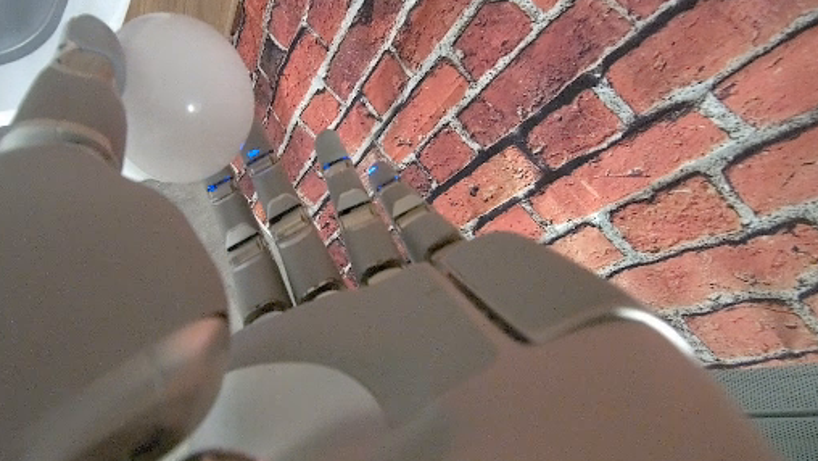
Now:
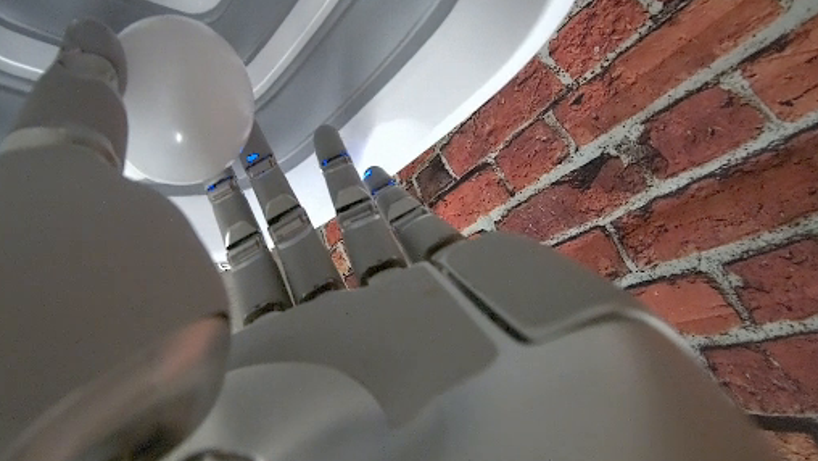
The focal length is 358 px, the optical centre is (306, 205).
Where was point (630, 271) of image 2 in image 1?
[409, 78]
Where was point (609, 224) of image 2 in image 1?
[390, 46]
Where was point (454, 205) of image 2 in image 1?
[292, 77]
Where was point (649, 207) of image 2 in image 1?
[407, 19]
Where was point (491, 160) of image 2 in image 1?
[305, 23]
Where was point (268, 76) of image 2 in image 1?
out of view
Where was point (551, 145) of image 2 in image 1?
out of view
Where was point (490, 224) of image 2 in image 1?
[321, 83]
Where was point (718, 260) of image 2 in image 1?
[449, 43]
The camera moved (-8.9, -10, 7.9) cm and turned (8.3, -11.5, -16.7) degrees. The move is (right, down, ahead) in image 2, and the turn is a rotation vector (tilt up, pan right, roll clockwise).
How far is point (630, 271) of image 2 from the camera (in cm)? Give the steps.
Same point in image 1: (409, 78)
Lens distortion: small, but non-square pixels can throw off triangulation
Depth by eye ≈ 40.9 cm
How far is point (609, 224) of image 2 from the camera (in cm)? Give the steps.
Same point in image 1: (390, 46)
Lens distortion: small, but non-square pixels can throw off triangulation
Depth by eye ≈ 42.1 cm
